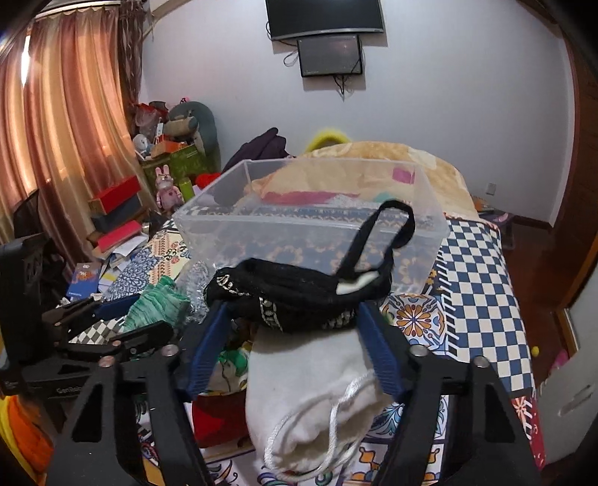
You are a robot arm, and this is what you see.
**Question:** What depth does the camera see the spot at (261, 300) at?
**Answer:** Approximately 10.2 cm.

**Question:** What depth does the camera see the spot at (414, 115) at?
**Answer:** Approximately 116.9 cm.

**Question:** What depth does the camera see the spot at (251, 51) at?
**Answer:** Approximately 116.7 cm.

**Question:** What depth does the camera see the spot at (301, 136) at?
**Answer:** Approximately 150.5 cm.

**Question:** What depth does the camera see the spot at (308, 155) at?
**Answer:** Approximately 86.6 cm.

